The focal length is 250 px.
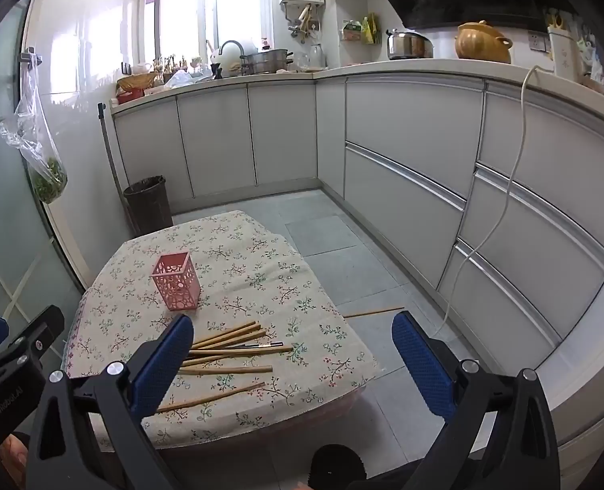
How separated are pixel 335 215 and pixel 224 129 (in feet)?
2.75

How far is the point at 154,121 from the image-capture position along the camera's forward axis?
3.670 ft

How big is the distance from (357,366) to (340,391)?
5.5 centimetres

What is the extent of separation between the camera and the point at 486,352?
538 mm

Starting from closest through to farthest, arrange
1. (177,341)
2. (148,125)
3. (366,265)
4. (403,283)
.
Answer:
(177,341) → (403,283) → (366,265) → (148,125)

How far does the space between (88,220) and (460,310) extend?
144.6 centimetres

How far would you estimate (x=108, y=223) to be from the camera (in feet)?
3.14

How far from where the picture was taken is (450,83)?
473 millimetres

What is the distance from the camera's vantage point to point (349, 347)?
16.30 inches

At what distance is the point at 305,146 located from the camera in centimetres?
152.4

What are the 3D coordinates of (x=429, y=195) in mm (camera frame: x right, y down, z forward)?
(412, -160, 708)

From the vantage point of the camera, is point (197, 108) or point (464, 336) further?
point (197, 108)

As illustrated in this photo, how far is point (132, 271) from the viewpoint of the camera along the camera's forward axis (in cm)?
59.5

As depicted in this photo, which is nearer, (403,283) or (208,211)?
(403,283)

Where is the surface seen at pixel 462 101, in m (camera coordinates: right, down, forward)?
(0.425, -0.377, 0.464)

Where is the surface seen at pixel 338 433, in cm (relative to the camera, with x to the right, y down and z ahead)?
(9.6, 47.2, 48.2)

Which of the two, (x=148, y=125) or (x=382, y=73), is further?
(x=148, y=125)

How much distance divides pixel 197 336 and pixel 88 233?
79.3 cm

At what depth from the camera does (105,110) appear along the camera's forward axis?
0.89 meters

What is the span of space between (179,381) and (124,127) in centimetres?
144.9

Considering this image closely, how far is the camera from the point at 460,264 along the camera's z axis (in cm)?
62.4

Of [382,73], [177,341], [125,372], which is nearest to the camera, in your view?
[125,372]

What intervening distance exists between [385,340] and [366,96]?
938mm
